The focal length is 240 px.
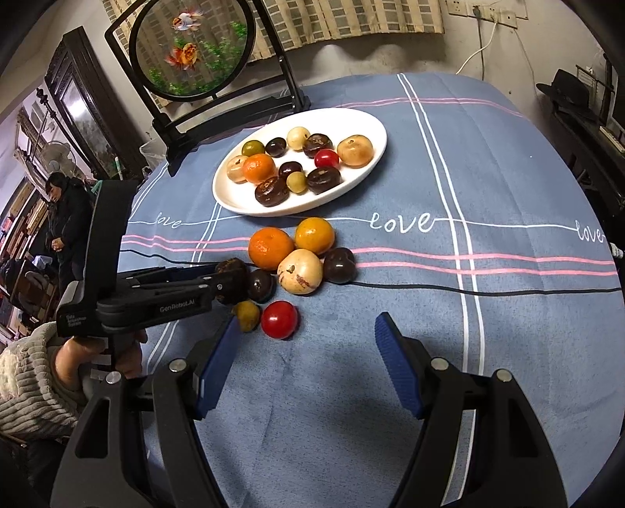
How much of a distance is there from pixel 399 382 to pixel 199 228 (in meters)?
0.332

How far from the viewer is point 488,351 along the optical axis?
0.431ft

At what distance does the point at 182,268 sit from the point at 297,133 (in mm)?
250

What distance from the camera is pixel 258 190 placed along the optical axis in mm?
284

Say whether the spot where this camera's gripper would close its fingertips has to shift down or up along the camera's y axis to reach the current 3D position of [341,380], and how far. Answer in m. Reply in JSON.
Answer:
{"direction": "down", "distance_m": 0.059}

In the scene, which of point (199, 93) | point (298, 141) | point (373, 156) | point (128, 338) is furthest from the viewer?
point (199, 93)

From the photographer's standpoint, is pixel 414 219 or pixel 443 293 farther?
pixel 414 219

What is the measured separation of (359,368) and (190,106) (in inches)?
58.46

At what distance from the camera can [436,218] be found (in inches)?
8.26

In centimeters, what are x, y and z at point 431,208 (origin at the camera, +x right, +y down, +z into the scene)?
(12.3, -4.7, 21.9)

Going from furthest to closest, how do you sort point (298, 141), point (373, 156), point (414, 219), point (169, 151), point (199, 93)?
point (169, 151), point (199, 93), point (298, 141), point (373, 156), point (414, 219)

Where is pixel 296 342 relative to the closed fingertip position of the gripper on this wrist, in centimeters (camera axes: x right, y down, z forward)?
(-1.2, 3.8, 6.7)

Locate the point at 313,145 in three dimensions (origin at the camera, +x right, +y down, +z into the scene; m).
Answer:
(0.006, -0.155, 0.314)

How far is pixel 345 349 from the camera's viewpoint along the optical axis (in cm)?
17.9

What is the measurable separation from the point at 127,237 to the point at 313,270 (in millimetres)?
433

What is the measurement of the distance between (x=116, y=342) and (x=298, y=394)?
0.152 meters

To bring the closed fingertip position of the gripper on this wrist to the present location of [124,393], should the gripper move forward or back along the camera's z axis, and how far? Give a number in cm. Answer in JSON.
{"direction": "back", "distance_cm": 7.5}

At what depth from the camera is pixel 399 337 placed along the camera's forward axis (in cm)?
9.5

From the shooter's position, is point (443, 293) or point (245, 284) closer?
point (443, 293)

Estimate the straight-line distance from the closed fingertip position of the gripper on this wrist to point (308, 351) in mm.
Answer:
73

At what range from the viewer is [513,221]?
17.3 centimetres

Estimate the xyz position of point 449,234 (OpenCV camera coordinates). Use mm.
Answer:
(131, -19, 196)

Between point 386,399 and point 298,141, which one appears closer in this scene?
point 386,399

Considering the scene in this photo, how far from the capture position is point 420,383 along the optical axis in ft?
0.224

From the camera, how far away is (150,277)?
18.6 cm

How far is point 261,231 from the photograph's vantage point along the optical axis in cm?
23.9

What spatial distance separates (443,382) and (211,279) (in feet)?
0.595
